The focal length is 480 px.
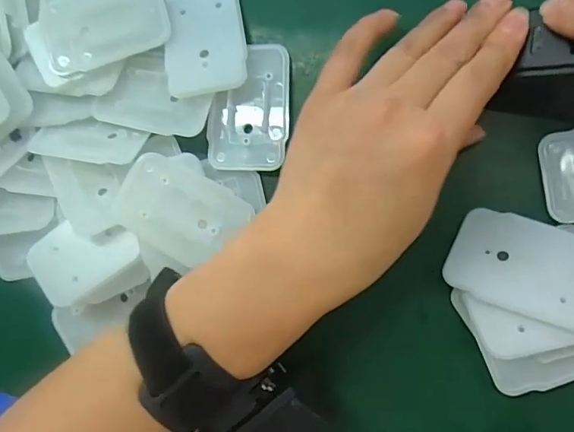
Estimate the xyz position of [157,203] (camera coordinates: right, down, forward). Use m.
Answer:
(-0.068, -0.007, 0.250)

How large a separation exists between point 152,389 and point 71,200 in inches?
4.75

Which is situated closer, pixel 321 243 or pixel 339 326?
pixel 321 243

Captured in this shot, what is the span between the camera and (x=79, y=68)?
0.26 meters

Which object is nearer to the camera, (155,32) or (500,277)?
(500,277)

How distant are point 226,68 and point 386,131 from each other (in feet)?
0.36

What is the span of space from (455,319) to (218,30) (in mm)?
196

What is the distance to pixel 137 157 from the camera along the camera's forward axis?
257 millimetres

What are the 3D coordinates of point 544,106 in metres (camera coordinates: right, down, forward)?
(0.123, -0.052, 0.227)

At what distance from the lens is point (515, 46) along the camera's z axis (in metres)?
0.20

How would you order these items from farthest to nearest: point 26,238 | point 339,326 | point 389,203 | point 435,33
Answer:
1. point 26,238
2. point 339,326
3. point 435,33
4. point 389,203

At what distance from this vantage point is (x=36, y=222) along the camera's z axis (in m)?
0.28

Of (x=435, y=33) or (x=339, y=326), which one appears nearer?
(x=435, y=33)

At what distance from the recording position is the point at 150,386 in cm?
19.7

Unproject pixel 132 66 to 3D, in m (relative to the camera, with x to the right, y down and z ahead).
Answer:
(-0.086, -0.083, 0.265)

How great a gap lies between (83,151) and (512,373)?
0.25m

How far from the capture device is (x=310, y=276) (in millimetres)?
192

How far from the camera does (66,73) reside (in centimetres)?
26.1

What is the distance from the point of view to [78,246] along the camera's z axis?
261 millimetres

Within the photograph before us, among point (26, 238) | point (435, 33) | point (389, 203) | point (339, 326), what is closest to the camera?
point (389, 203)

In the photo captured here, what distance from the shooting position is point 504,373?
0.741 ft

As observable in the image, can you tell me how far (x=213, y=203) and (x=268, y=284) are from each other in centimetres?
7.7

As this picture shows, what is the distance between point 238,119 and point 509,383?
190mm
